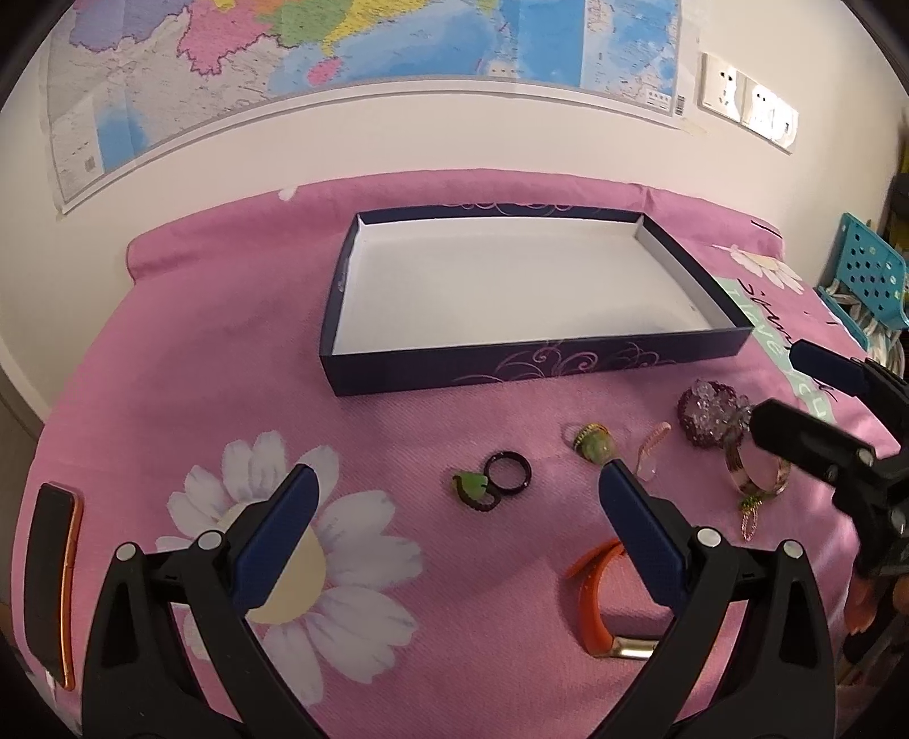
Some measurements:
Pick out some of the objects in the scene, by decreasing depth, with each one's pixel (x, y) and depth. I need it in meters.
- green stone ring: [594, 443]; 0.157 m
- pink hair clip: [645, 469]; 0.155 m
- green stone ring: [474, 489]; 0.143 m

